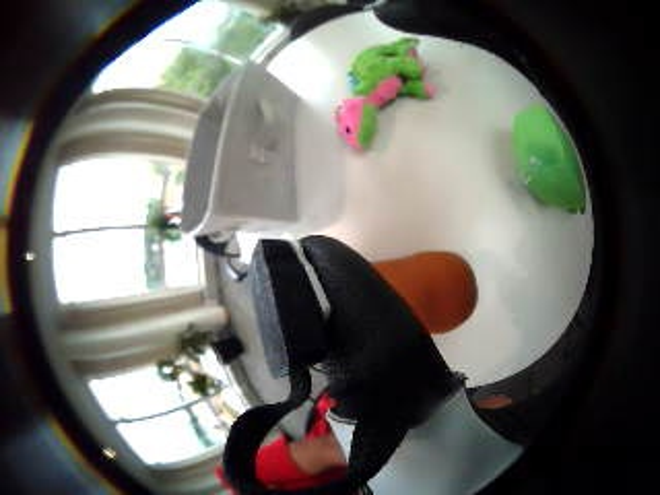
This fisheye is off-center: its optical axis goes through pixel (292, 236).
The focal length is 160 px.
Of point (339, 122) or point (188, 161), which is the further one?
point (188, 161)

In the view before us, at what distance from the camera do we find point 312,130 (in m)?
0.28

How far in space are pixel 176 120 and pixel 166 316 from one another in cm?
283.1

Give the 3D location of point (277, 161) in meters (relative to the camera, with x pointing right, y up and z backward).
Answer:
(-0.027, 0.132, -0.264)

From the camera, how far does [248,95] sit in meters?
0.22

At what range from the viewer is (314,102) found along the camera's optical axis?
0.28 metres

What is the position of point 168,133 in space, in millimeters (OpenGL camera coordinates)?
(-1994, 1663, -1820)

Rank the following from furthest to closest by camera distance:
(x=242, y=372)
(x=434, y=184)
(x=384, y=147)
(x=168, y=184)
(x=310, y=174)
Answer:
1. (x=168, y=184)
2. (x=242, y=372)
3. (x=310, y=174)
4. (x=384, y=147)
5. (x=434, y=184)

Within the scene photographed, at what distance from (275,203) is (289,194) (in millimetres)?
44

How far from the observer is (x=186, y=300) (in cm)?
186.8

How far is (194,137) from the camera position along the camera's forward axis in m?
0.36

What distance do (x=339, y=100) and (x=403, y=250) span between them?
293 mm

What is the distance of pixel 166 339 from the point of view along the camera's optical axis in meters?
1.24

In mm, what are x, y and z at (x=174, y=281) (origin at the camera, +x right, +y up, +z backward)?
(-1790, -677, -2007)

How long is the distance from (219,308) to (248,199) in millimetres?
2229

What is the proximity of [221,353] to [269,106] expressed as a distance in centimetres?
221.9

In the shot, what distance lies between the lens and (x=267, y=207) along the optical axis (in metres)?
0.24

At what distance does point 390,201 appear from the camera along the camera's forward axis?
0.623ft

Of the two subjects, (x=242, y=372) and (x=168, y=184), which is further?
(x=168, y=184)

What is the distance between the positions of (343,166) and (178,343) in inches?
86.68

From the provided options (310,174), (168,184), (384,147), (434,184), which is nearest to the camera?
(434,184)

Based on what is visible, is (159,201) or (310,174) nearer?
(310,174)

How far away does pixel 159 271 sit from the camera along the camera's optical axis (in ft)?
6.38
